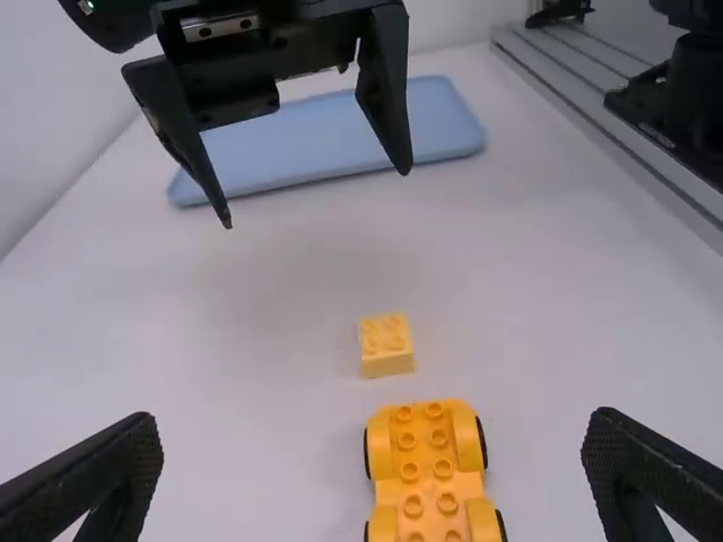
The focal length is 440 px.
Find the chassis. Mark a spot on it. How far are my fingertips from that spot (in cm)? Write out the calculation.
Where the fingertips would meet: pixel (373, 435), depth ≈ 9.5 cm
Chassis: pixel (434, 474), depth ≈ 21.1 cm
Forward = object depth - fingertip depth = 21.1 - 9.5 = 11.6 cm
Right of the fingertips ≈ 3.0 cm
Down from the fingertips ≈ 6.1 cm
Straight-line distance = sqrt(forward^2 + right^2 + down^2) = sqrt(11.6^2 + 3.0^2 + 6.1^2) = 13.4 cm
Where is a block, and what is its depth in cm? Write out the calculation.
Pixel: (386, 344)
Opposite edges: (383, 316), (388, 375)
Size in the image = sqrt((388 - 383)^2 + (375 - 316)^2) = 59 px
Real size ≈ 4.0 cm
Distance = focal length * real size / size in the image = 440 * 4.0 / 59 = 29.8 cm
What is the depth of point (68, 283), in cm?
43.0
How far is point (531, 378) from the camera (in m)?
0.268
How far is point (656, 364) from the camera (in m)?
0.261
